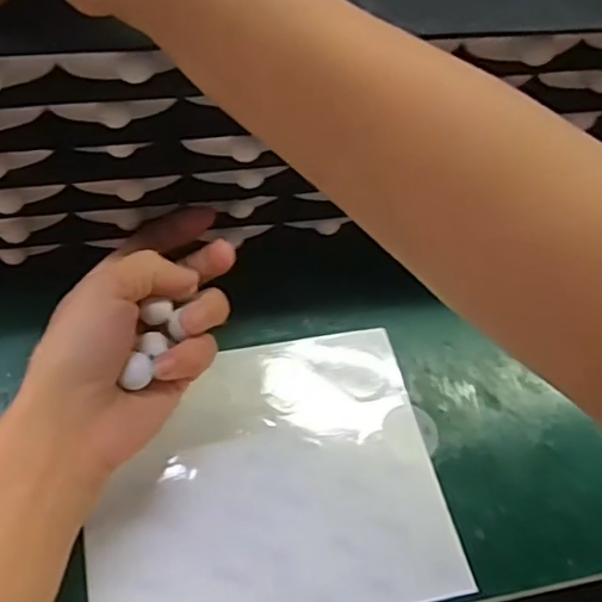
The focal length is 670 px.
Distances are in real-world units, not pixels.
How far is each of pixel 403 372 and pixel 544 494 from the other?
0.292 ft

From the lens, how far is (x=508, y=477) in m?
0.366

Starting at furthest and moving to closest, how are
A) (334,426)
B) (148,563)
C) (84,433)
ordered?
(334,426) → (148,563) → (84,433)

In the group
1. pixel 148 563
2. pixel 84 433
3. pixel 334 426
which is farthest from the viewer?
pixel 334 426

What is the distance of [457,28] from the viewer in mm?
278

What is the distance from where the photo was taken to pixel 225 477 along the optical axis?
337mm

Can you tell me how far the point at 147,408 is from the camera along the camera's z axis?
30.2 cm

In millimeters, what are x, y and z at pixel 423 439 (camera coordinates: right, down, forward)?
(62, 71, 366)

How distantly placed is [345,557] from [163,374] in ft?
0.400

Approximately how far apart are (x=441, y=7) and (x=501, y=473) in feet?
0.756

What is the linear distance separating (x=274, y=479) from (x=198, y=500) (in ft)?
0.127

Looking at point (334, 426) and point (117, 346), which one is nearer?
point (117, 346)

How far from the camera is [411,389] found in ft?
1.245

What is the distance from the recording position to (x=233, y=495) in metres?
0.334

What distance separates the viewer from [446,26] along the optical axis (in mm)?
278

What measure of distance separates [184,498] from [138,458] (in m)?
0.030

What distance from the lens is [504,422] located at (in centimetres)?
37.8

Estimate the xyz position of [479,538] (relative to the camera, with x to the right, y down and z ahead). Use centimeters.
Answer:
(8.4, 11.3, 34.6)

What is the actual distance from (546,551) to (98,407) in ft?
0.741

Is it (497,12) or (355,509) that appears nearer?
(497,12)

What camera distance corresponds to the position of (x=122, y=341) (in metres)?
0.291

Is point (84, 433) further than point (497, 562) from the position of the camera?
No

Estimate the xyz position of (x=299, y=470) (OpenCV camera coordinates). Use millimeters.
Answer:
(-2, 84, 346)
